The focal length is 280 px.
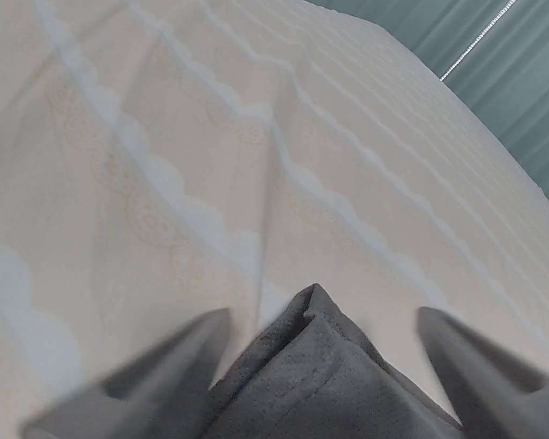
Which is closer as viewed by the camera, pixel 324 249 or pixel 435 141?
pixel 324 249

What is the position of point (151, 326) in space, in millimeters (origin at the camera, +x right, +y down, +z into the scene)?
(-42, 36, 90)

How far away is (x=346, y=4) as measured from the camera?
3.671 ft

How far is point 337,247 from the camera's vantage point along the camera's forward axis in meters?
0.146

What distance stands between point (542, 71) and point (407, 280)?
135.5 centimetres

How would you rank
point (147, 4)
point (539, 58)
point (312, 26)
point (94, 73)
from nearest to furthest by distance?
point (94, 73)
point (147, 4)
point (312, 26)
point (539, 58)

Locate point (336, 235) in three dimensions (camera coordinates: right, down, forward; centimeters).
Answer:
(3.4, 0.9, 15.1)

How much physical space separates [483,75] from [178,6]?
51.44 inches

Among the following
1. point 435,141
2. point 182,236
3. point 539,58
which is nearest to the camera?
point 182,236

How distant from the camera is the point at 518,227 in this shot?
0.331 m

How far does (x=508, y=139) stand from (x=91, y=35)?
58.04 inches

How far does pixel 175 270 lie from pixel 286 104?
0.149 m

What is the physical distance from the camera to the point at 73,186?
3.97 inches

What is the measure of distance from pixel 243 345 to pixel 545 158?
1514mm

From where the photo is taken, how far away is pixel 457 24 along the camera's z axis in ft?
2.805

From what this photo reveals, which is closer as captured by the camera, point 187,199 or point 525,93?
point 187,199

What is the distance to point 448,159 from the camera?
1.046 feet

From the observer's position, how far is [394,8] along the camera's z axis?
0.990 meters

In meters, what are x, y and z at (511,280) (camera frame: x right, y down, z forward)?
(0.244, 0.074, 0.226)

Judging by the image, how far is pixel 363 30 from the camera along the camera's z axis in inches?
24.33

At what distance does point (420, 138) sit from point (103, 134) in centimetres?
33.0

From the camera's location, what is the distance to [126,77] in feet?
0.465

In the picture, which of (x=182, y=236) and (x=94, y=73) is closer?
(x=182, y=236)
